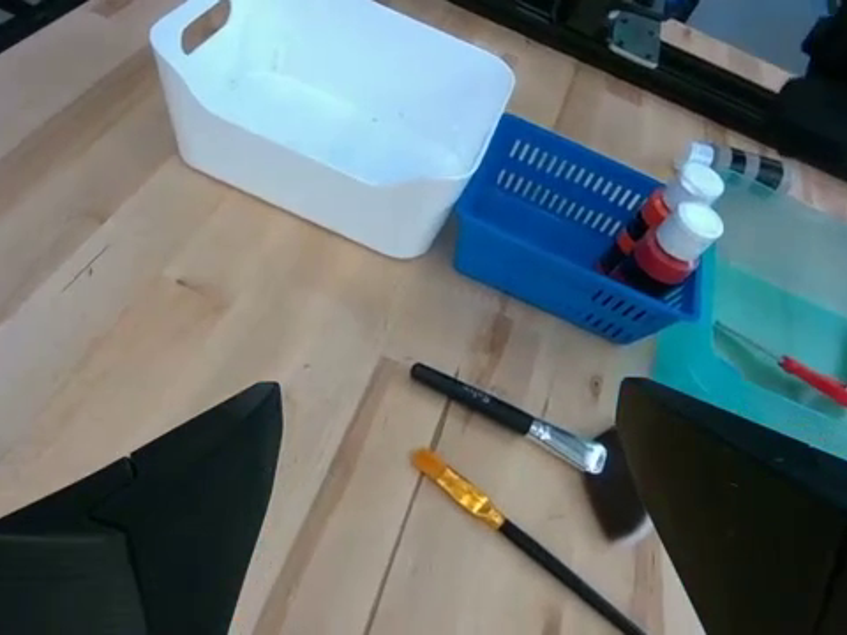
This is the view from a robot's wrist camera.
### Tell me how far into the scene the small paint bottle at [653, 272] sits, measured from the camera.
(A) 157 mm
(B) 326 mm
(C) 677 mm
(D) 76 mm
(B)

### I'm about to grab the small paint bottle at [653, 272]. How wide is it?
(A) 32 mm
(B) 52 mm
(A)

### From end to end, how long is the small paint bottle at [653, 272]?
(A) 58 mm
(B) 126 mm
(A)

